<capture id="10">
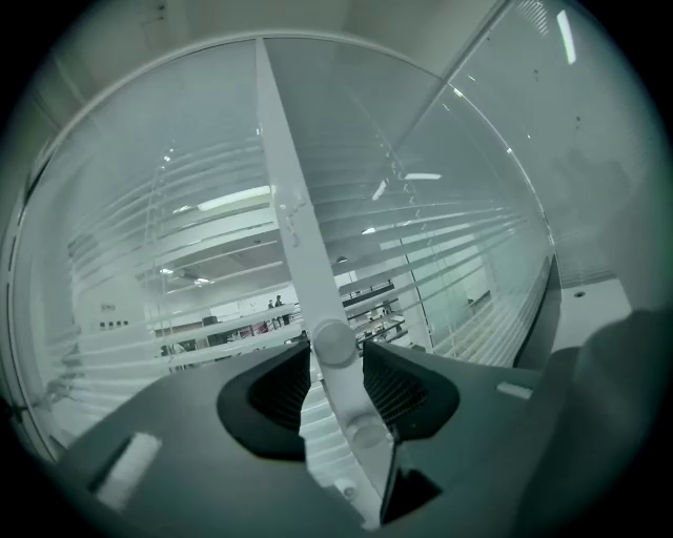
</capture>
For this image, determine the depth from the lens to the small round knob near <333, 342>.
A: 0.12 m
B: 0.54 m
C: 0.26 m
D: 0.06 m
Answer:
A
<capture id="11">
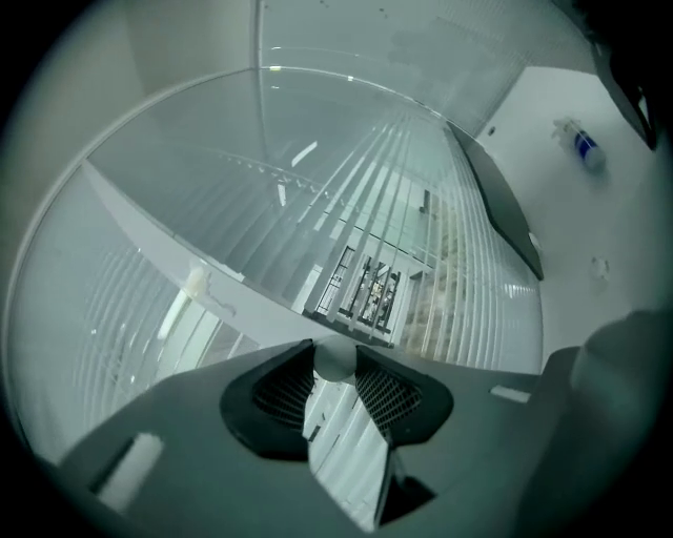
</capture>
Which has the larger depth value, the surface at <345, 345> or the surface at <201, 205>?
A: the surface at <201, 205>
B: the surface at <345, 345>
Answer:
A
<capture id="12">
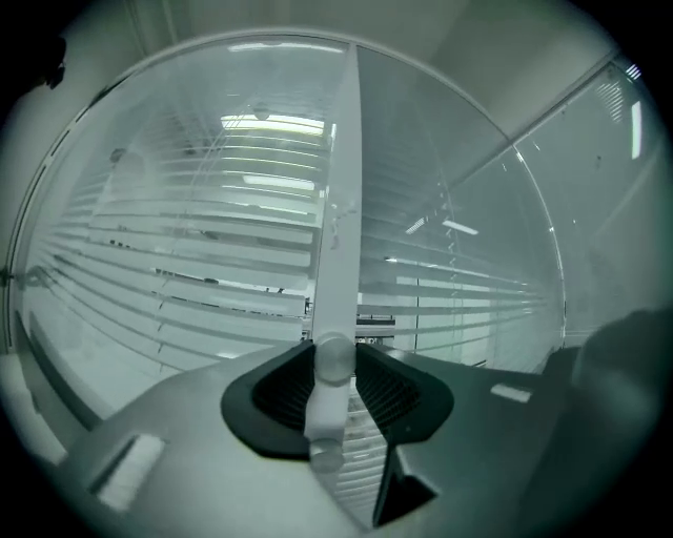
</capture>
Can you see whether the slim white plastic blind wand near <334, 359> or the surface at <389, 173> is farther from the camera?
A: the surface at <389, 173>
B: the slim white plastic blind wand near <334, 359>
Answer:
A
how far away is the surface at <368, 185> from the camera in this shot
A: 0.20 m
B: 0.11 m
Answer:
A
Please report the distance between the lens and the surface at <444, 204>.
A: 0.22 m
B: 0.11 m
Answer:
A
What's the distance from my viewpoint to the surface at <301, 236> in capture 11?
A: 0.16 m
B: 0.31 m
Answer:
A
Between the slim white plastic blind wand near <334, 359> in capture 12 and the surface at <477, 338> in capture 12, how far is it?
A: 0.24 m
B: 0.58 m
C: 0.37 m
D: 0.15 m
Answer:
A
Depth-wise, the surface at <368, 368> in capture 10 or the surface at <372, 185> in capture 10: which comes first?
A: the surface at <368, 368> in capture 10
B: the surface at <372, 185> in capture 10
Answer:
A
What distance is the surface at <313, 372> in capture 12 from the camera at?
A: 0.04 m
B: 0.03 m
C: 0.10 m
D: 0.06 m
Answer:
C
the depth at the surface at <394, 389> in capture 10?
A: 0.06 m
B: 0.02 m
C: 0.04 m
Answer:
A
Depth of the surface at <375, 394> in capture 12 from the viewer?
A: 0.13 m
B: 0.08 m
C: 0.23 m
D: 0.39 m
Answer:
B
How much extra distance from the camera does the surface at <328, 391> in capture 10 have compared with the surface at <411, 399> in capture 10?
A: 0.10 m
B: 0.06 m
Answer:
B
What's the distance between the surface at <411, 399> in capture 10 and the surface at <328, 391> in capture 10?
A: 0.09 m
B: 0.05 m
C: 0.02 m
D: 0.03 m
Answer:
A
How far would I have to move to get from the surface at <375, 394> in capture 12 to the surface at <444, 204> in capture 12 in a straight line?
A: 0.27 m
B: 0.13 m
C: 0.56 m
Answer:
A
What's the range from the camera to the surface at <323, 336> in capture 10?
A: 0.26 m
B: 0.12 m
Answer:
B
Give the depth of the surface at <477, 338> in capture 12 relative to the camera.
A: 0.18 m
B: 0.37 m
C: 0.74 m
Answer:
A
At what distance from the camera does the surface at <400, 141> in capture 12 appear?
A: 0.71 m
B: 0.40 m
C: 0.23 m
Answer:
C
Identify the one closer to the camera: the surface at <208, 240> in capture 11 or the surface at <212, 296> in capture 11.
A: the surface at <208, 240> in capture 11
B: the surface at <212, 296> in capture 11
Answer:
B
